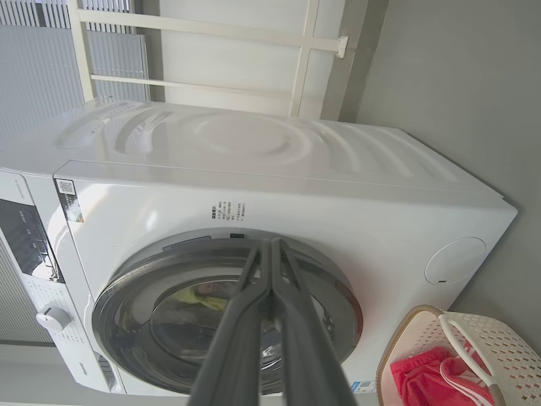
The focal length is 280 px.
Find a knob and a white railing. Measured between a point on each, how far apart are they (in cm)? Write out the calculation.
Knob: at (53, 319), depth ≈ 46.0 cm
White railing: at (306, 41), depth ≈ 92.0 cm
Gap in the image plane ≈ 90.3 cm
Depth gap = 92.0 - 46.0 = 46.0 cm
Total distance = sqrt(gap in the image plane^2 + depth gap^2) = sqrt(90.3^2 + 46.0^2) = 101.3 cm
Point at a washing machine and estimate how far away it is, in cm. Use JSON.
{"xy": [138, 192], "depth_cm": 34.8}
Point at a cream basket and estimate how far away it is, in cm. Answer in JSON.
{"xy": [524, 385], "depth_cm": 31.1}
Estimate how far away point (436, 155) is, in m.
0.55
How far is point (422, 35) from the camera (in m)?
0.65
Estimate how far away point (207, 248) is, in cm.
35.3
